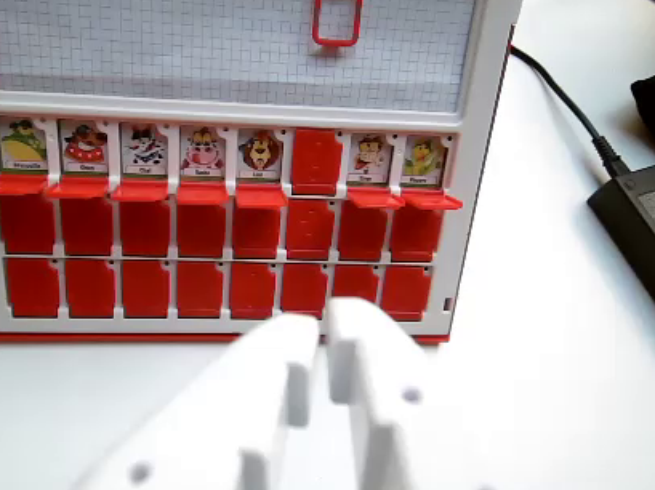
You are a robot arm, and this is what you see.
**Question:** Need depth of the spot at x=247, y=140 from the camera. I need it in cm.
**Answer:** Roughly 30.3 cm from the viewpoint.

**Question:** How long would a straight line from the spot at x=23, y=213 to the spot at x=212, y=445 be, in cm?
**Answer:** About 26.9 cm.

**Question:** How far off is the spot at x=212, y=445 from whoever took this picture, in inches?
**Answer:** About 2.6 in.

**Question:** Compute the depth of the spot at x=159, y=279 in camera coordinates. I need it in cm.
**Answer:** The spot at x=159, y=279 sits about 31.2 cm away.

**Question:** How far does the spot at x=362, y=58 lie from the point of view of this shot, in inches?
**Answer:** 11.7 in from the camera.

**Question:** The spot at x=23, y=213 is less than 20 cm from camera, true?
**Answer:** no

